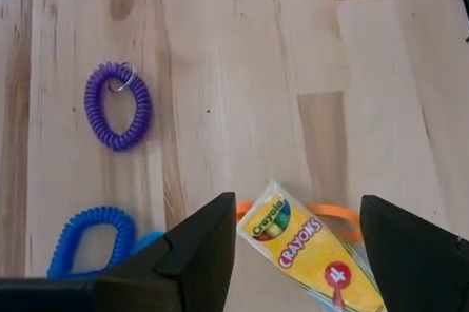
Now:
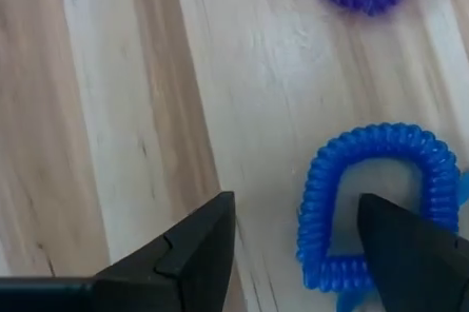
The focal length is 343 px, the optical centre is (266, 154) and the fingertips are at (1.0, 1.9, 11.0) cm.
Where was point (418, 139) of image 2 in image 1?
[119, 217]
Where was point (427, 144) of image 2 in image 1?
[121, 221]
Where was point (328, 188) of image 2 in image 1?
[70, 237]
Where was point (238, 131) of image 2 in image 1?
[43, 200]
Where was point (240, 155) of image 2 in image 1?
[41, 212]
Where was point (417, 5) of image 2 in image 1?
[145, 148]
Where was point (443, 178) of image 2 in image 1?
[121, 238]
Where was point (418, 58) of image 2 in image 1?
[140, 174]
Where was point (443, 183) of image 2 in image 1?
[120, 240]
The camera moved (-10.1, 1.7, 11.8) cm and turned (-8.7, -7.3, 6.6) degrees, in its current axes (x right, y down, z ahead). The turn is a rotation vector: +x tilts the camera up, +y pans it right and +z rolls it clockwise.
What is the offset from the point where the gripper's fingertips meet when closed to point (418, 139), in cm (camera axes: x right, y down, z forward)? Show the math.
In image 1: (119, 217)
Lens distortion: small
Without the rotation = (119, 217) rotated by (8.7, 7.3, -6.6) degrees = (175, 176)
Disparity in x = 175 - 418 = -243 px
Pixels from centre = 175 - 266 = -91 px
Depth = (focal length × move right - pixels from centre × move ahead) / disparity = (343 × (-10.1) - (-91) × 11.8) / (-243) = (-3464.3 - (-1073.8)) / (-243) = -2390.5 / (-243) = 9.8 cm
Right of the camera = (x - centre x) × depth / focal length = (418 - 266) × 9.8 / 343 = 4.3 cm
Down from the camera = (y - centre y) × depth / focal length = (139 - 154) × 9.8 / 343 = -0.4 cm
Offset = (right, down, depth) - fingertips = (4.3, -0.4, 9.8) - (1.0, 1.9, 11.0) = (3.3, -2.3, -1.2) cm
If I closed now, would that point be between the fingertips? no
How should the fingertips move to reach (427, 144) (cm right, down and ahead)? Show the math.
In image 1: (121, 221)
Lens distortion: small
Without the rotation = (121, 221) rotated by (8.7, 7.3, -6.6) degrees = (178, 179)
Disparity in x = 178 - 427 = -249 px
Pixels from centre = 178 - 266 = -88 px
Depth = (focal length × move right - pixels from centre × move ahead) / disparity = (343 × (-10.1) - (-88) × 11.8) / (-249) = (-3464.3 - (-1038.4)) / (-249) = -2425.9 / (-249) = 9.7 cm
Right of the camera = (x - centre x) × depth / focal length = (427 - 266) × 9.7 / 343 = 4.6 cm
Down from the camera = (y - centre y) × depth / focal length = (144 - 154) × 9.7 / 343 = -0.3 cm
Offset = (right, down, depth) - fingertips = (4.6, -0.3, 9.7) - (1.0, 1.9, 11.0) = (3.6, -2.2, -1.3) cm
If I closed now, would that point be between the fingertips? no
